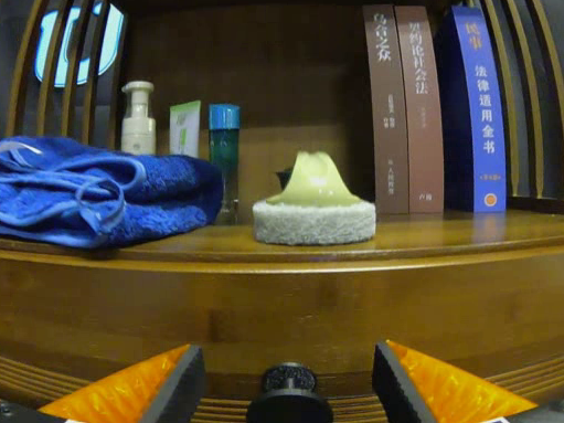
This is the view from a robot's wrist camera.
Of the spot at (x=375, y=94) and the spot at (x=353, y=252), the one farther from the camera is the spot at (x=375, y=94).
The distance from the camera to the spot at (x=98, y=1) is 38.8 cm.
From where the picture was taken, the spot at (x=405, y=215) is about 33.6 cm away.
Between the spot at (x=246, y=160) and the spot at (x=216, y=107), the nearer to the camera turns out to be the spot at (x=216, y=107).
As the crow flies, the spot at (x=246, y=160) to the spot at (x=353, y=252) is 37.1 cm.
The vector from the spot at (x=405, y=215) to the spot at (x=98, y=1) has a length of 52.6 cm.
Measured point to point, the spot at (x=375, y=94) and the spot at (x=216, y=107) are 18.4 cm apart.
The spot at (x=381, y=151) is at a depth of 35.6 cm.
